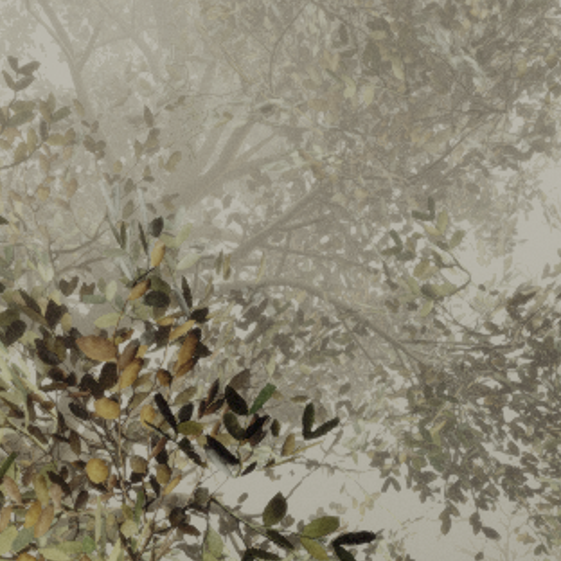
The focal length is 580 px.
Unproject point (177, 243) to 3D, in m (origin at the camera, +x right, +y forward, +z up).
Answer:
(-0.67, 3.93, 0.20)

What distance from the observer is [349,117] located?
6971 mm

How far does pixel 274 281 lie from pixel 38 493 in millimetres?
5917

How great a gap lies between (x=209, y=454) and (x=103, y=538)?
54 centimetres

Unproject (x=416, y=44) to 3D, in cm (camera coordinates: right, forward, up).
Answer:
(128, 586, 212)

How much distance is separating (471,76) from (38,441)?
15.7ft

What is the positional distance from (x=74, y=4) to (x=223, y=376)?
802 cm

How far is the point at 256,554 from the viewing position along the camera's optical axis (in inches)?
101

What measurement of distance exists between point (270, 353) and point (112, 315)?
2432 mm

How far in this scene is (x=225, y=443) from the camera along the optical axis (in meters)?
3.50

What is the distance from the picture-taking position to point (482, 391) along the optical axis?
5984 millimetres

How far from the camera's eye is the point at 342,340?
6.33m

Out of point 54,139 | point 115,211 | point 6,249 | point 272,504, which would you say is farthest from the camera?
point 54,139

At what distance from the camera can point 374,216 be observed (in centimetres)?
778

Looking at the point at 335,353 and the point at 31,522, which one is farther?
the point at 335,353

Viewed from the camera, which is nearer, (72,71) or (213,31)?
(213,31)

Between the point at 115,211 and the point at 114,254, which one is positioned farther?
the point at 114,254

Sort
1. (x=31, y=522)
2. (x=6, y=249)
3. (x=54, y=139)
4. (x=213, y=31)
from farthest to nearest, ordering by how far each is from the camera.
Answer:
(x=213, y=31), (x=54, y=139), (x=6, y=249), (x=31, y=522)

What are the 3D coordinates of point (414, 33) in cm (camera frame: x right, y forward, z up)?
(124, 576, 217)

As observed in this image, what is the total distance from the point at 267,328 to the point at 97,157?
2.03 meters

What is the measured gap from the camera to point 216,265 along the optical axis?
386cm

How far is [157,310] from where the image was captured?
3663mm

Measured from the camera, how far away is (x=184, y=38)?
8212 mm
